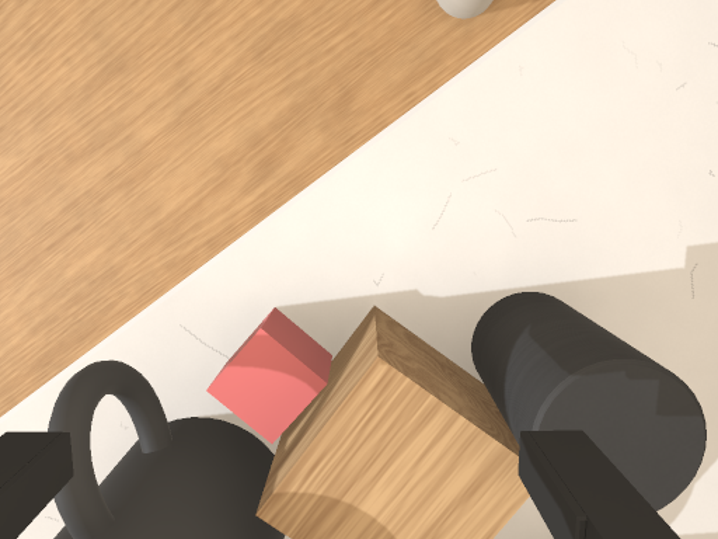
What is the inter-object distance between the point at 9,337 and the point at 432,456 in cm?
95.1

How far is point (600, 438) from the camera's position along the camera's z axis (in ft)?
0.405

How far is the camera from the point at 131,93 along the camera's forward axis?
2.689 ft

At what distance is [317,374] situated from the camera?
0.558 ft

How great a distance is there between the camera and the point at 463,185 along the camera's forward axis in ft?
0.607

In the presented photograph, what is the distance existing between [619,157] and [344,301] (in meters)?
0.104

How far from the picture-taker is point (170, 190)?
844mm

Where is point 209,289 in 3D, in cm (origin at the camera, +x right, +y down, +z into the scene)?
(-5.2, 0.7, 19.2)

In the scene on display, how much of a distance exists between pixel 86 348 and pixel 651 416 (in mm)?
926

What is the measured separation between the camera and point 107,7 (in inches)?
31.46

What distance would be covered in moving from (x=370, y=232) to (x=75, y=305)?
2.729ft

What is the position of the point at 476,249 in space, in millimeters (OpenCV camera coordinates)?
(40, -7, 189)

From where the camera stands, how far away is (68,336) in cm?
88.7

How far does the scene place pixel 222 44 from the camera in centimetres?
80.6

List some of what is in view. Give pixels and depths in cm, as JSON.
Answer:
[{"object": "mug", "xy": [156, 506], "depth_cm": 14.8}, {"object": "cylinder", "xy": [591, 390], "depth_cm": 12.2}, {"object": "cube", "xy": [396, 466], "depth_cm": 14.4}, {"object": "block", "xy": [272, 376], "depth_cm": 16.9}]
